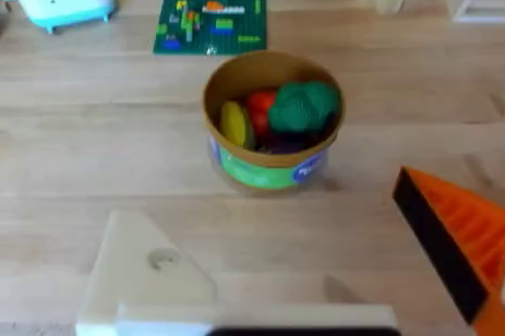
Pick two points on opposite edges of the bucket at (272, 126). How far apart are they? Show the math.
Physical size ≈ 14.9 cm
Opposite edges: (273, 52), (273, 190)
Size in pixels = 190 - 52 = 138 px
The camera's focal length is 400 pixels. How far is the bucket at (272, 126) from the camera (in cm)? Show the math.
Distance = focal length × physical size / size in pixels = 400 × 14.9 / 138 = 43.2 cm
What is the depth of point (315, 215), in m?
0.435
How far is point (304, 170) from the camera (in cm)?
40.2
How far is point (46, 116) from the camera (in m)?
0.531
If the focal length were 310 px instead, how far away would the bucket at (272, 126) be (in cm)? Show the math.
Distance = focal length × physical size / size in pixels = 310 × 14.9 / 138 = 33.5 cm
